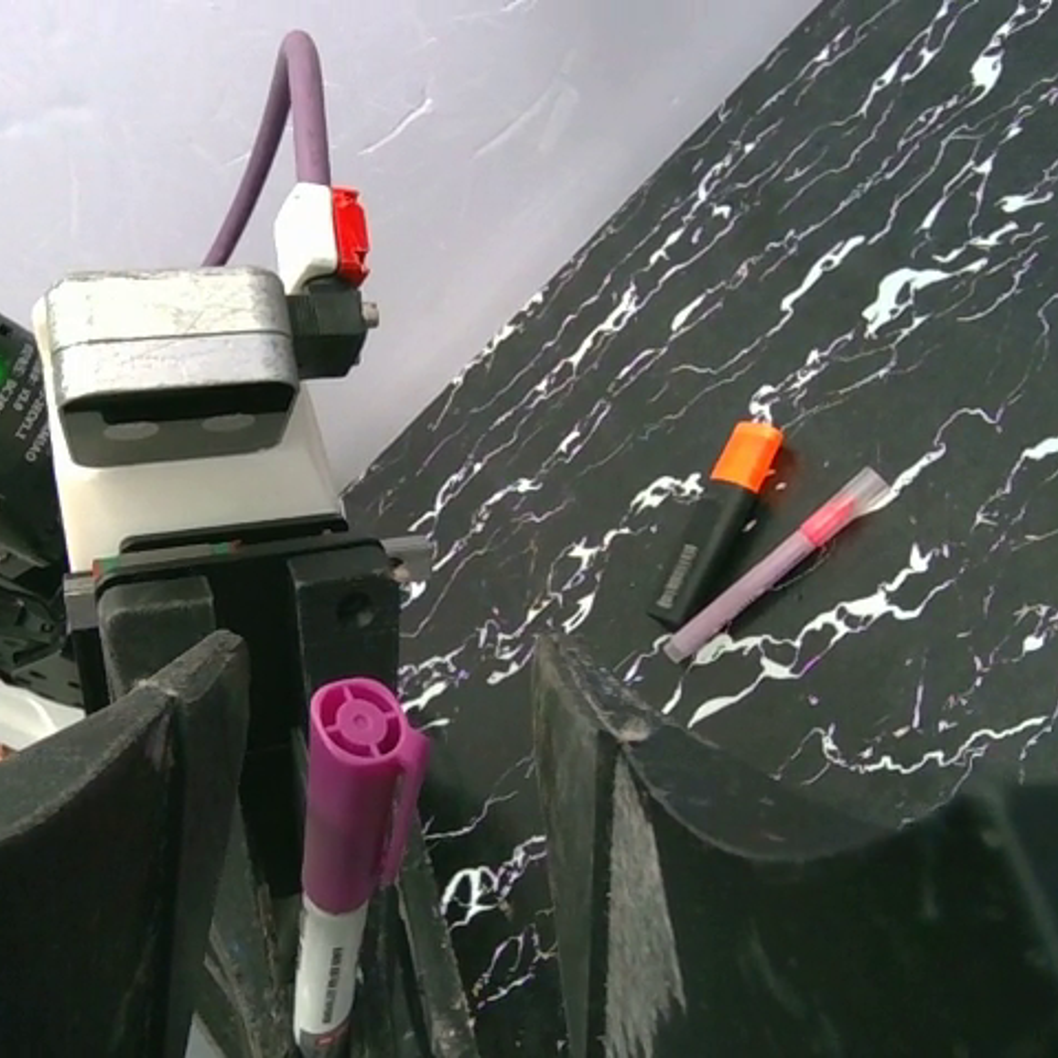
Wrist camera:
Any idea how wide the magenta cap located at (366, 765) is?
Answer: Approx. 14 millimeters
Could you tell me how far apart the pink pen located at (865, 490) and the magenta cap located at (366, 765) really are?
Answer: Approx. 352 millimeters
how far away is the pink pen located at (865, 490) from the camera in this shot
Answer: Approx. 406 millimeters
